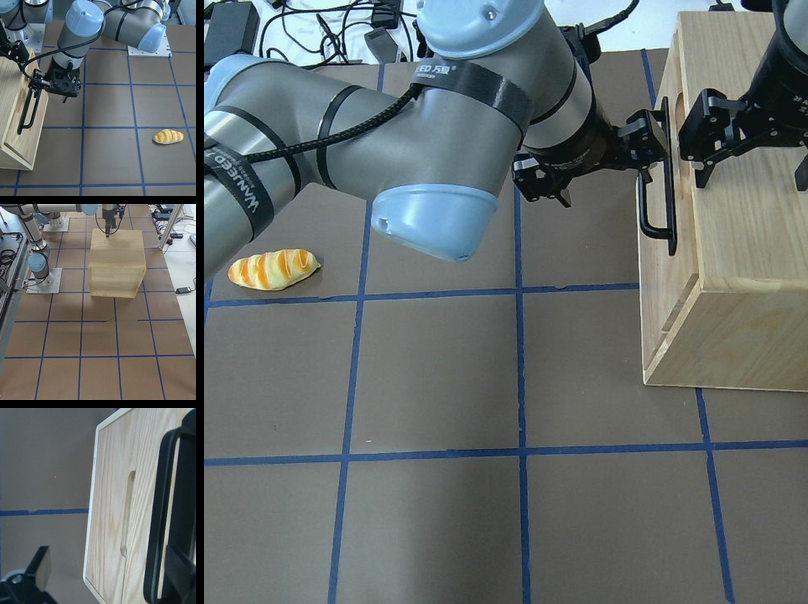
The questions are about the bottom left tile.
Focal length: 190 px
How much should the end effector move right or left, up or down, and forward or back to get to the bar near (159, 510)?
0.045 m to the right, 0.033 m up, 0.013 m forward
